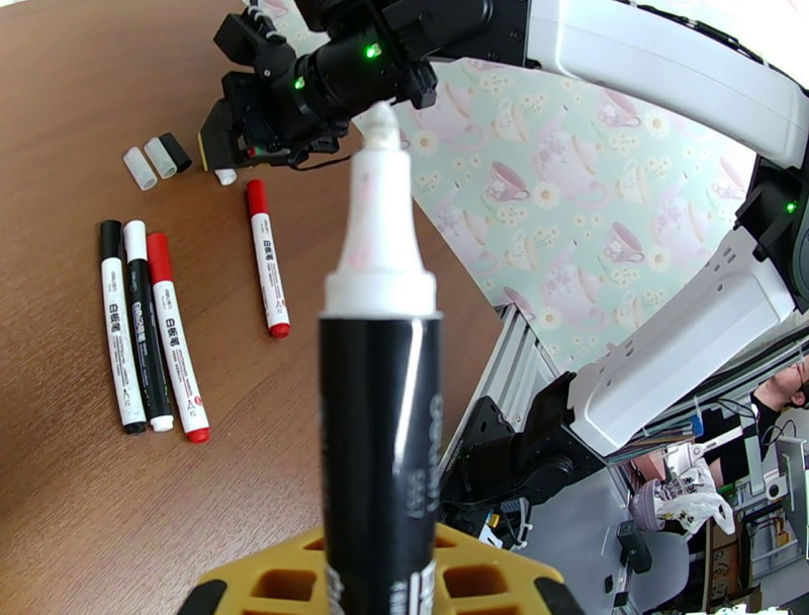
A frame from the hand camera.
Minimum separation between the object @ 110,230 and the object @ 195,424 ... 0.9 inches
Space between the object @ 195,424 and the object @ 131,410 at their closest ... 0.9 inches
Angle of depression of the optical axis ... 36°
